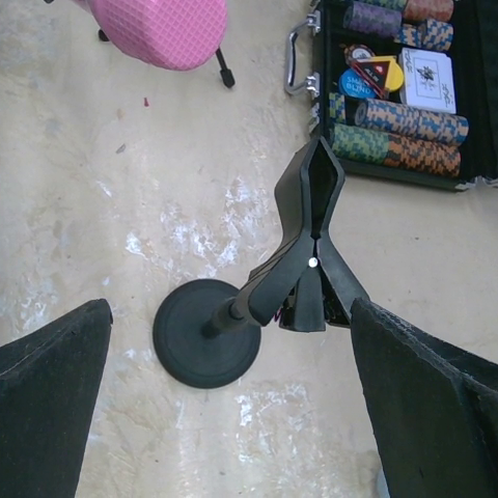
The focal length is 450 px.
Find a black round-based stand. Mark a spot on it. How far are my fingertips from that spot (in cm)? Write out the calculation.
Where the fingertips would meet: pixel (227, 335), depth ≈ 14.8 cm
Black round-based stand: pixel (205, 348), depth ≈ 44.5 cm
Forward = object depth − fingertip depth = 44.5 − 14.8 = 29.7 cm
Right of the fingertips ≈ -2.5 cm
Down from the fingertips ≈ 6.6 cm
Total distance = √(forward² + right² + down²) = √(29.7² + (-2.5)² + 6.6²) = 30.5 cm
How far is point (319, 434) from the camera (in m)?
0.457
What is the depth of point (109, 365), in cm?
43.5
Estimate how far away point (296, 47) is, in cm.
58.7
